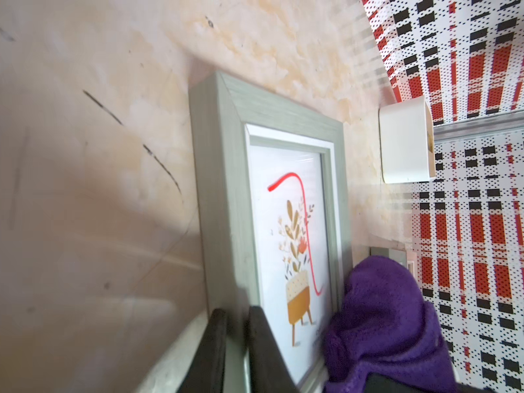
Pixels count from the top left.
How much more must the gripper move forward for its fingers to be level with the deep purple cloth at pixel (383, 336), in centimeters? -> I'd say 2.6 centimeters.
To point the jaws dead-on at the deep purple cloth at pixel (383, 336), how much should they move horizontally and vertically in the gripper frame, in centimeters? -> The gripper should go 9.9 centimeters to the right and 5.5 centimeters down.
